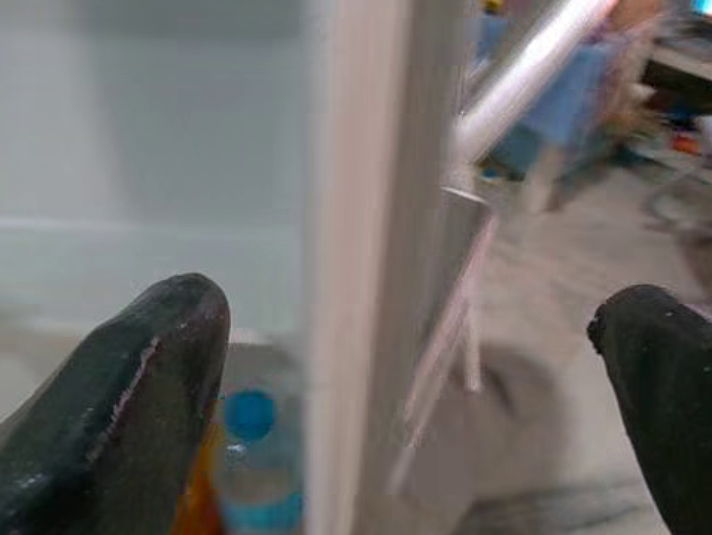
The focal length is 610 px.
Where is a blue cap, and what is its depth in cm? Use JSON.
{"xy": [240, 410], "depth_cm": 36.5}
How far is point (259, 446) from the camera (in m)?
0.38
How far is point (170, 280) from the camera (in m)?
0.10
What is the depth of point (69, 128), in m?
0.25
